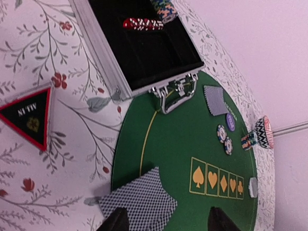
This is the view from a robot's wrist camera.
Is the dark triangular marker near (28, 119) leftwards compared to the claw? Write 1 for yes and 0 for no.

1

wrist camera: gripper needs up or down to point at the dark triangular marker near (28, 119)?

up

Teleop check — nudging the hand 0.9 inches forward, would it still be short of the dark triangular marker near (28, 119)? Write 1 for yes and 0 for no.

1

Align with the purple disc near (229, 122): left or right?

right

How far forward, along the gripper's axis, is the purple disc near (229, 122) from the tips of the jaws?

12.5 inches

